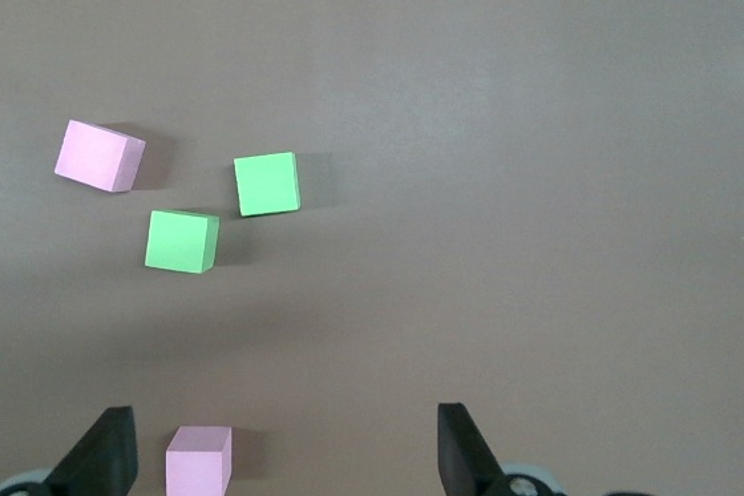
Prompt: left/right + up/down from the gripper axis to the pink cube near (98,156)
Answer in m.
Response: 0.215 m to the left / 0.087 m up

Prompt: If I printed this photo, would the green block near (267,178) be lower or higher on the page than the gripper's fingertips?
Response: higher

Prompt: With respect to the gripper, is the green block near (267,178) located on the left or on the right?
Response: left

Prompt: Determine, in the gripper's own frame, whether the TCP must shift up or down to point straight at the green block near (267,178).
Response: up

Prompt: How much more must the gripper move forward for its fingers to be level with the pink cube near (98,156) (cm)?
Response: 37.9 cm

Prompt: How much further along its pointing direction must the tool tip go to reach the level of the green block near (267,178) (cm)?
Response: 37.4 cm

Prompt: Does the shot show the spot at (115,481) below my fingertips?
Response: yes

